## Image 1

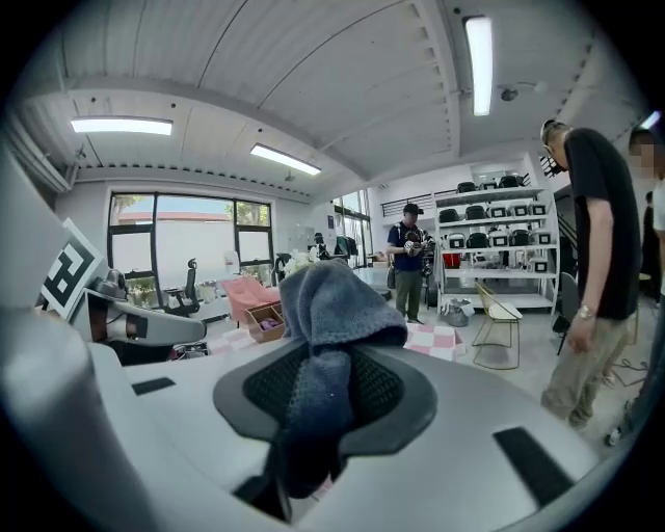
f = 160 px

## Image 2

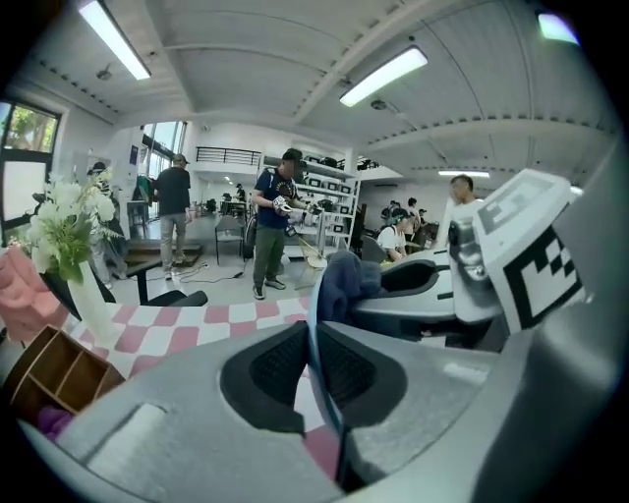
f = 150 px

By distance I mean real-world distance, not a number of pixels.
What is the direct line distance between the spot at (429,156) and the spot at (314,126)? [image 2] 9.7 feet.
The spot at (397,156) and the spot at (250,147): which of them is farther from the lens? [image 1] The spot at (397,156).
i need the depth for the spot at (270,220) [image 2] 4.9 feet.
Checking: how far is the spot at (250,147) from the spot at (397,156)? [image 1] 8.7 feet.
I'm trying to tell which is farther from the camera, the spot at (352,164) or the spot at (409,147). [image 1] The spot at (352,164).
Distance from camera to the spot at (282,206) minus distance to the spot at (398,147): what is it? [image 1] 5.1 feet.
